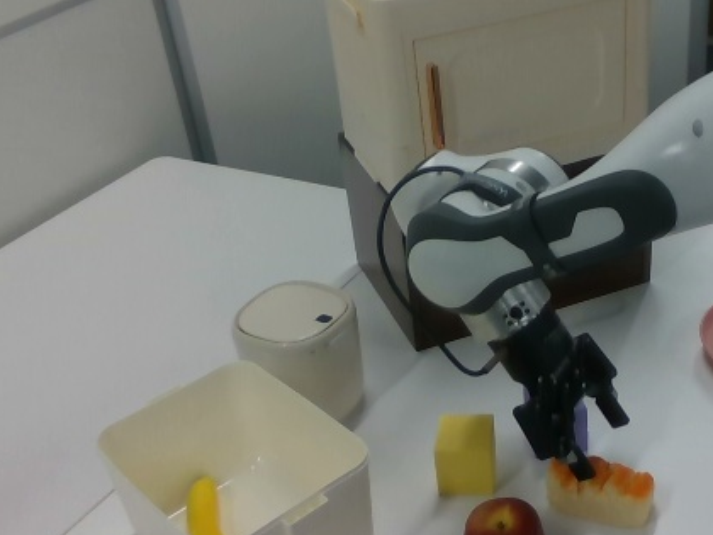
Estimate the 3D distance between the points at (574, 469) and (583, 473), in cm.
0.9
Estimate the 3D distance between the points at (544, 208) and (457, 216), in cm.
9.1
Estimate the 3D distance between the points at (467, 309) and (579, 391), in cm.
21.5
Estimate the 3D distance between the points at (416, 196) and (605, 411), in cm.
31.6
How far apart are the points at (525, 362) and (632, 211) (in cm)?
28.8
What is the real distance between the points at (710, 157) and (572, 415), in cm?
36.3
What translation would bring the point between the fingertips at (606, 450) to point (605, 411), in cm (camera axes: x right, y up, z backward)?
0.3, 3.6, -3.3
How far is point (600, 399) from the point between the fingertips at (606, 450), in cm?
5.7
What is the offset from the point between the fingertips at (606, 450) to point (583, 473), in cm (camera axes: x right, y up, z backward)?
-3.0, -1.4, 4.8
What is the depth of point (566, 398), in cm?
101.1
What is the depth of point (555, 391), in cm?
101.4
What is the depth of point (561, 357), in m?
1.001
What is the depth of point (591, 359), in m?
1.082
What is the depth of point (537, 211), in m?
0.789
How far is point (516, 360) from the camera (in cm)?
100.3
